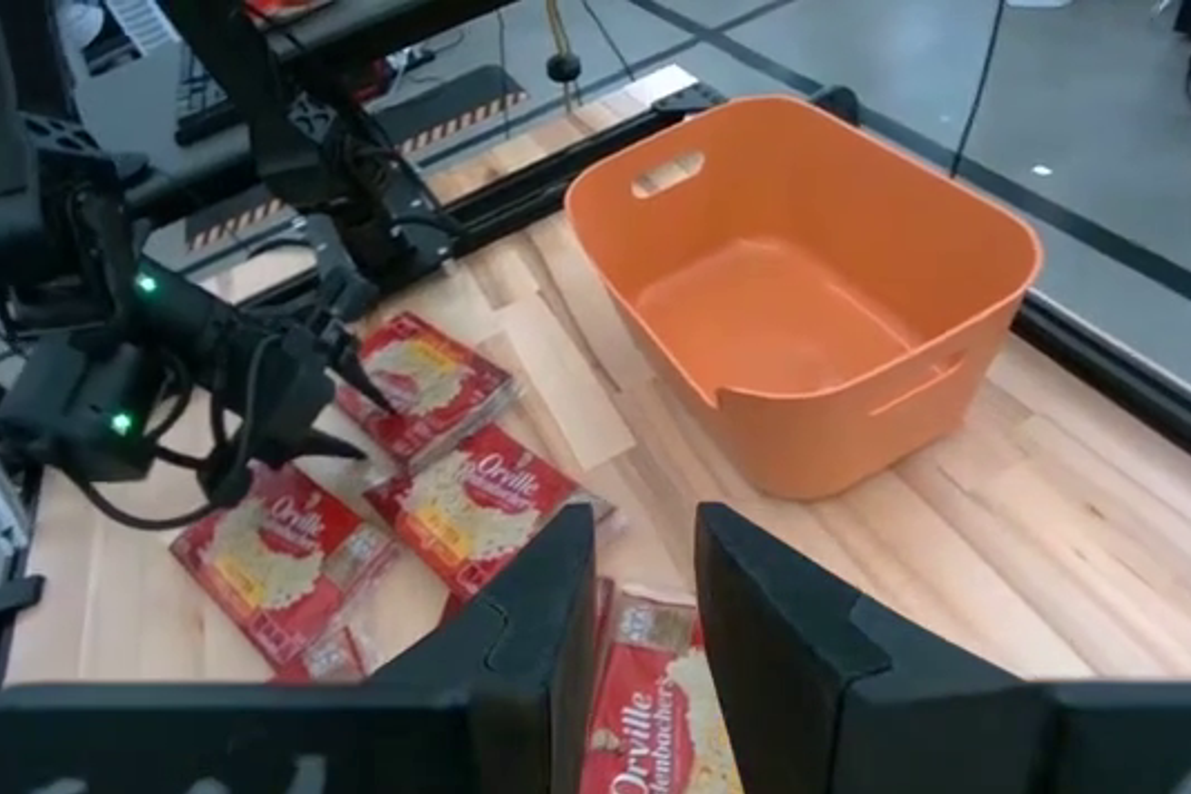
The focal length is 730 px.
Considering only the vertical axis of the image, is the popcorn bag @ (284,556) down or up from the basket @ (819,275)?

down

Does the basket @ (819,275) measure over 10 cm across? Yes or no?

Yes.

Taking the popcorn bag @ (284,556) as the fixed target, in which direction, right or left, must the basket @ (819,275) travel within the frame?

left

